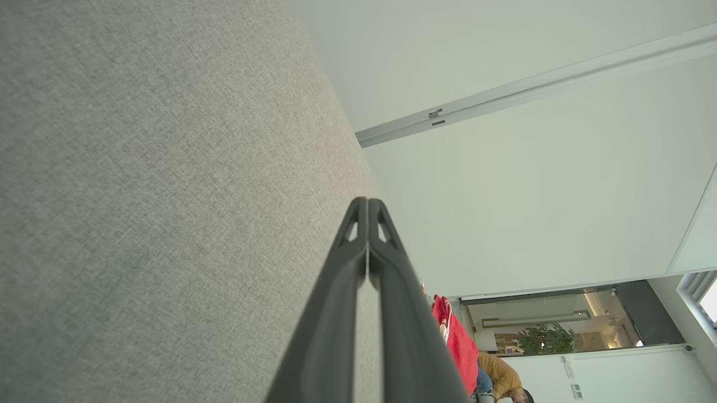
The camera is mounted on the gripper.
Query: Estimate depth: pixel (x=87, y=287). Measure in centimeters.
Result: Approx. 10.4cm.
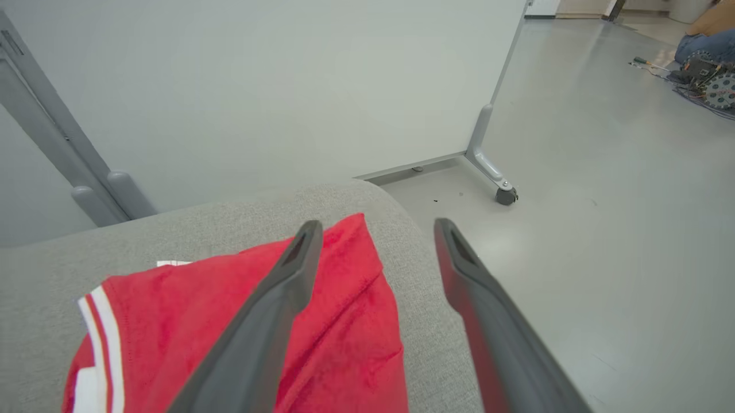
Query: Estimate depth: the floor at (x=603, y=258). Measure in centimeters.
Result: Approx. 71.8cm.
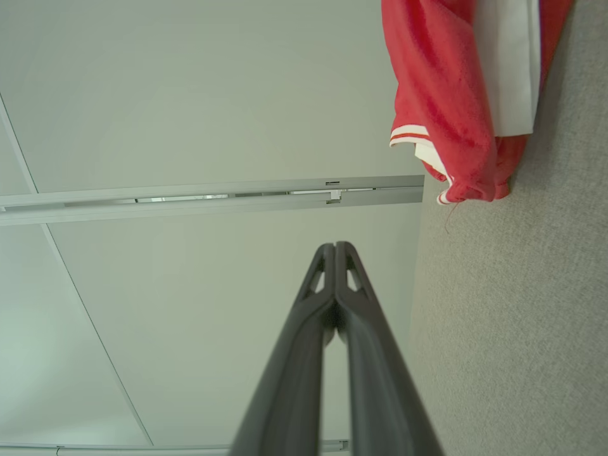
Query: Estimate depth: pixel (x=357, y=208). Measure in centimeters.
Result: Approx. 76.3cm.
